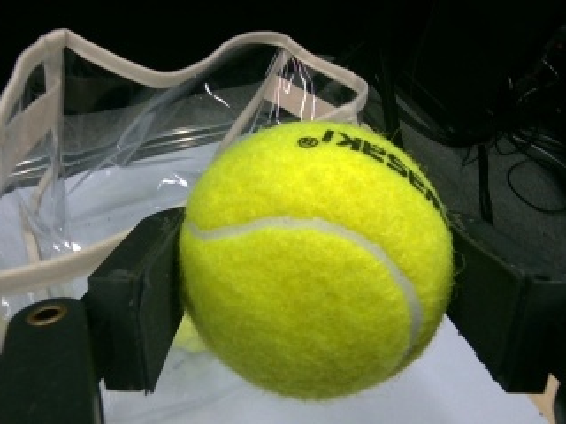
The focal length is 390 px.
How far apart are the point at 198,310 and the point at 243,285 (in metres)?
0.015

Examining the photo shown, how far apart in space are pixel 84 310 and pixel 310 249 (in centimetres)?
4.0

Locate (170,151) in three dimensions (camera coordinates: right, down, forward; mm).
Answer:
(-128, -69, 435)

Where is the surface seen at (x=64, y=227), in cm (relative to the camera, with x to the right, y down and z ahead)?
(-21.1, 1.5, 36.7)

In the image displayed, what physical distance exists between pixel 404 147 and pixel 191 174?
1264 mm

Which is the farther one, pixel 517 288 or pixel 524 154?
pixel 524 154

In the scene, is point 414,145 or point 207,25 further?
point 414,145

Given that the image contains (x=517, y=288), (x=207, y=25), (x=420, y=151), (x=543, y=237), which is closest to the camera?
(x=517, y=288)

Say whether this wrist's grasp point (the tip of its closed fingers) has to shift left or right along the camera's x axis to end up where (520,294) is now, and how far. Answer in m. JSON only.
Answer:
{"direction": "right", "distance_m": 0.035}

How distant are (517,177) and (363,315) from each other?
170.2 centimetres

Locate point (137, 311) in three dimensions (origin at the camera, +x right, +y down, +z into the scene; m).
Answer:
(-0.025, 0.017, 0.066)

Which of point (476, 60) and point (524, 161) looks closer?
point (476, 60)

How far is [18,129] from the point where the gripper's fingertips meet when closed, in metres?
0.205

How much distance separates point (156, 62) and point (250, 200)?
1.265 m

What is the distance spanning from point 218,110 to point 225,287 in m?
1.329

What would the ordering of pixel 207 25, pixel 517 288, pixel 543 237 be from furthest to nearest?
1. pixel 543 237
2. pixel 207 25
3. pixel 517 288

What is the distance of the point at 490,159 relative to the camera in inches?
60.97

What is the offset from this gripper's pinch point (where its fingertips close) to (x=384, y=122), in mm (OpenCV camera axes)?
(388, -354, 1386)

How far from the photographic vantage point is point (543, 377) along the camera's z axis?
2.83 inches

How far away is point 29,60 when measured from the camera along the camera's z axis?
0.211m

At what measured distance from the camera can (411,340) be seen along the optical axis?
7.8 cm

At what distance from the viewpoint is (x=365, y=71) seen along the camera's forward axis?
1478 millimetres

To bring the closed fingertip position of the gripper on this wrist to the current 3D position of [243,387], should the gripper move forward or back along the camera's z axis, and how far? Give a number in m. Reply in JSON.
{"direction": "forward", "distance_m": 0.195}

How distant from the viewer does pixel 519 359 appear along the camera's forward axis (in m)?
0.071

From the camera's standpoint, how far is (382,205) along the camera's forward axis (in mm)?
74

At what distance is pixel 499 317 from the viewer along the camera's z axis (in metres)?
0.074

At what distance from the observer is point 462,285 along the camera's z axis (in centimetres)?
8.6
